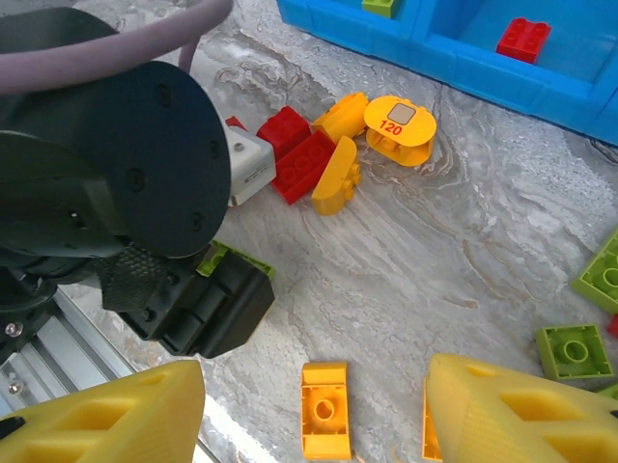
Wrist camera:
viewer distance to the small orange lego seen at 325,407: 25.4cm.
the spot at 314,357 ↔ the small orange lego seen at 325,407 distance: 3.9cm.
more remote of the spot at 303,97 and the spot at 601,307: The spot at 303,97.
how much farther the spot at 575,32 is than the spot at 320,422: 9.4cm.
